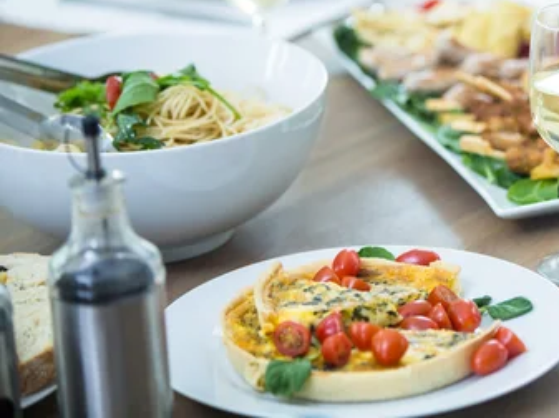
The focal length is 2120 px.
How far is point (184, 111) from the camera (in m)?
1.501
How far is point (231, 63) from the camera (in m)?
1.672
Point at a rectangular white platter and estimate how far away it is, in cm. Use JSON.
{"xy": [508, 209], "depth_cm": 148.7}
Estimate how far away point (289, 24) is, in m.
1.980
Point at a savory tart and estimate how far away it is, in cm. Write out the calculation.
Location: (362, 329)
Endpoints: (223, 329), (515, 335)
Size in the image = sqrt((515 - 223)^2 + (335 - 329)^2) = 292 px
Actual size: about 17.5 cm
Depth = focal length * actual size / size in the image = 2120 * 17.5 / 292 = 127.1 cm
